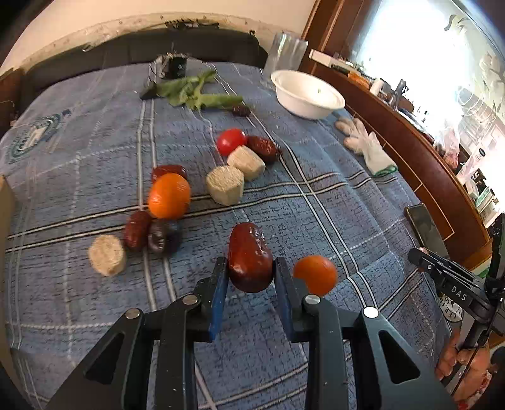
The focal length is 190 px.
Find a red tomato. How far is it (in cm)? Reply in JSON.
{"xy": [232, 138], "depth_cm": 18.6}
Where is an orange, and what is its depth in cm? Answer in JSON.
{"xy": [169, 200], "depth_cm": 12.2}
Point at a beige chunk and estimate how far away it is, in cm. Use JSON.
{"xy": [106, 252], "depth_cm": 9.8}
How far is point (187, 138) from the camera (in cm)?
19.9
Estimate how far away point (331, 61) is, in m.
0.663
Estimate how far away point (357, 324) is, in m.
0.063
